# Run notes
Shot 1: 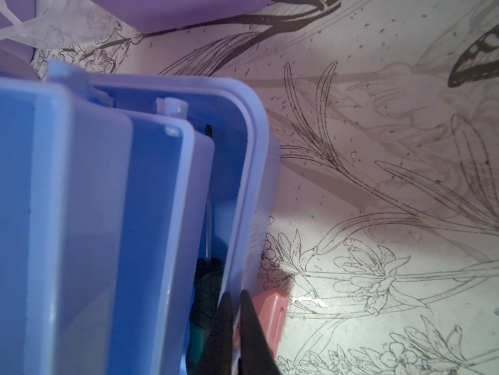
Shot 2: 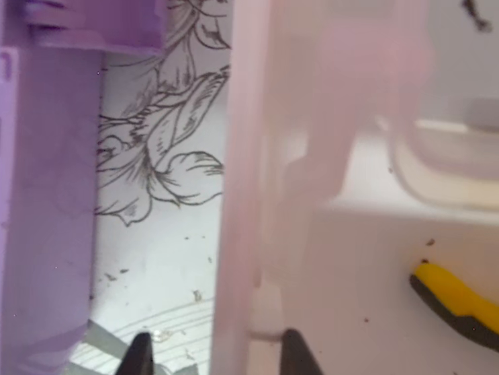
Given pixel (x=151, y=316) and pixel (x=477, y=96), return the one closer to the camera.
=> pixel (x=477, y=96)
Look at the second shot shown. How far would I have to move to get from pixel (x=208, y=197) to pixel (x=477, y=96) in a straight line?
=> 89 mm
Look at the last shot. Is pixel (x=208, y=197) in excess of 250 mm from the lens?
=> no
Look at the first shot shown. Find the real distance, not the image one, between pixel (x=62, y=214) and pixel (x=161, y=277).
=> 46 mm
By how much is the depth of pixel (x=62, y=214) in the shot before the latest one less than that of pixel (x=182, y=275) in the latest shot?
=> 106 mm
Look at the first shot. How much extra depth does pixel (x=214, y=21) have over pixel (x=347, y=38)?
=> 31 mm
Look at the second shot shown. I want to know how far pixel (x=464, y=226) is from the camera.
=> 152 mm
